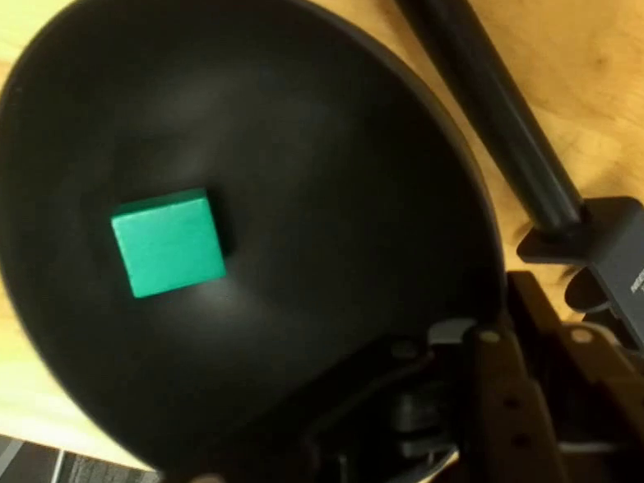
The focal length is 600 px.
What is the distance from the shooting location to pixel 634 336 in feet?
0.969

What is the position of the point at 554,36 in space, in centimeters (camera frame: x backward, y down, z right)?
(-30.0, -10.7, 12.1)

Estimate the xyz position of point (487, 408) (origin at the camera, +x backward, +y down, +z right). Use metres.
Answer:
(-0.094, 0.026, 0.026)

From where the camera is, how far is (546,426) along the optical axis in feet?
0.292

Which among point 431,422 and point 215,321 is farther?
point 215,321

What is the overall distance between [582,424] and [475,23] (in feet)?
0.672

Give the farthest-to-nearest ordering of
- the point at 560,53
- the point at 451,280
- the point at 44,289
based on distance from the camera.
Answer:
the point at 560,53, the point at 44,289, the point at 451,280

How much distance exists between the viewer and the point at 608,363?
112 mm

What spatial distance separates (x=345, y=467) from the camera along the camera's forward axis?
10.5 centimetres

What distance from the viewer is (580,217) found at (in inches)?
11.87

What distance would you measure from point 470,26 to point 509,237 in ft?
0.422

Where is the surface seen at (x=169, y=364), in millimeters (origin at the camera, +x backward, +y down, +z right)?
(-231, 45, -55)

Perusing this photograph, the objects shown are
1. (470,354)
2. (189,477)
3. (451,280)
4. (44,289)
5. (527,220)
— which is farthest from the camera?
(527,220)

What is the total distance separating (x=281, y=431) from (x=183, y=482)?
0.054ft

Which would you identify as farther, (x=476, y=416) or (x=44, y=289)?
(x=44, y=289)

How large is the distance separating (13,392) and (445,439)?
32.6cm

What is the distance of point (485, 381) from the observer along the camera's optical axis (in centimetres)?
10.1

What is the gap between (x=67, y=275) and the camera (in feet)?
0.730

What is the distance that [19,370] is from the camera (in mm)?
370

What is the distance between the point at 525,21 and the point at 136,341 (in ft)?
0.776

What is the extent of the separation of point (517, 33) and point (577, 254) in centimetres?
11.8

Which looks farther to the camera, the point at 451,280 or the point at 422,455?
the point at 451,280

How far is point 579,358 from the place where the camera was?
0.376 feet
